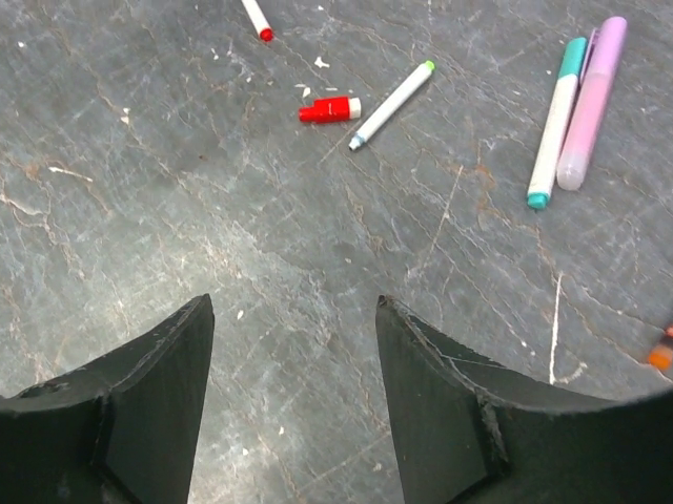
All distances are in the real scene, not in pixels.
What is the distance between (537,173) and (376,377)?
16.1 centimetres

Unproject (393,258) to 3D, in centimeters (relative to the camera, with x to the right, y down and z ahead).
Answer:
(3.5, 0.4, 28.7)

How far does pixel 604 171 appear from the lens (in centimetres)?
30.2

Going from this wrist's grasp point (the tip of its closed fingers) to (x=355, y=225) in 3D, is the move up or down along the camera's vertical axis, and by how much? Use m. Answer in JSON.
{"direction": "up", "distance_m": 0.034}

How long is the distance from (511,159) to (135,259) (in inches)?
9.95

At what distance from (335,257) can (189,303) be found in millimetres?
159

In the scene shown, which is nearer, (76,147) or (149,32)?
(76,147)

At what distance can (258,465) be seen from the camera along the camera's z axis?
0.843 feet

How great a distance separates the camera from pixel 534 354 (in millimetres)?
275

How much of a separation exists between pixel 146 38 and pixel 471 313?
29.8 centimetres

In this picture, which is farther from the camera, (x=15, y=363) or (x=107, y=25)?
(x=107, y=25)

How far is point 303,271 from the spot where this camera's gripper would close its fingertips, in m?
0.136

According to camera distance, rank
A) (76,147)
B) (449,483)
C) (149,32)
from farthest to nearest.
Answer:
(149,32) > (76,147) > (449,483)

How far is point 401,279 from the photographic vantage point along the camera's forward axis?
0.284 m

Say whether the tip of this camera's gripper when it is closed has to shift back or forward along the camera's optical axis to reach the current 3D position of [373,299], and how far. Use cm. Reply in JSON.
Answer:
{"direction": "forward", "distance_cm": 13.2}

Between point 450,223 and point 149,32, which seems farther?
point 149,32

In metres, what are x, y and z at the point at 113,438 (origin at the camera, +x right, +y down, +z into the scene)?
(-0.034, 0.028, 0.066)

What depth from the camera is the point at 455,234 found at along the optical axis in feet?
0.955

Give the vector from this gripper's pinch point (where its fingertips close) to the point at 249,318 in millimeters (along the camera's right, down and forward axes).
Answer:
(-40, 24, 128)

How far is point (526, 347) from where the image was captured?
276mm

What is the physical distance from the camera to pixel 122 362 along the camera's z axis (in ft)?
0.281

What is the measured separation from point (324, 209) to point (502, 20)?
18.7 cm

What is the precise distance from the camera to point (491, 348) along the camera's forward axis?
0.902 ft

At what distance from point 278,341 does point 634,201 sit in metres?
0.239

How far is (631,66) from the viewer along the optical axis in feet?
1.052

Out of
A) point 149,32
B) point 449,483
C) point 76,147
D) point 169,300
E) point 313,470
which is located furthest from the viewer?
point 149,32

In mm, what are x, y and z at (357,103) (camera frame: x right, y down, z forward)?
(13, -97, 299)
